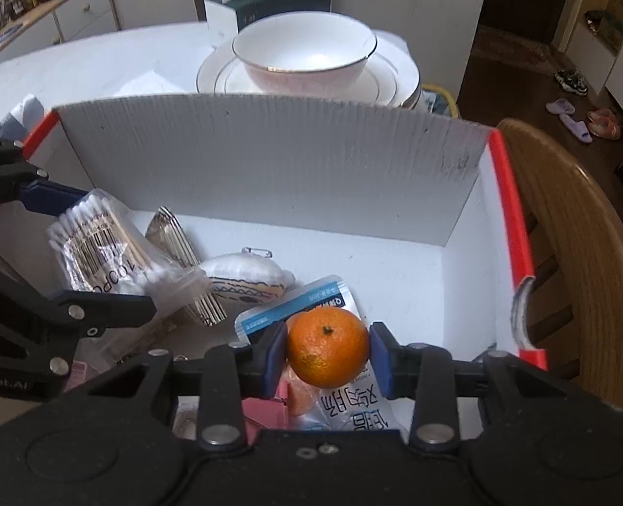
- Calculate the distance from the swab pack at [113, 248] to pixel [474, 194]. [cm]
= 19.5
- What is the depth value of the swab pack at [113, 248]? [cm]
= 16.2
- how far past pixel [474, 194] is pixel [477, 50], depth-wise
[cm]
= 173.3
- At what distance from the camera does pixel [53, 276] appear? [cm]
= 21.4
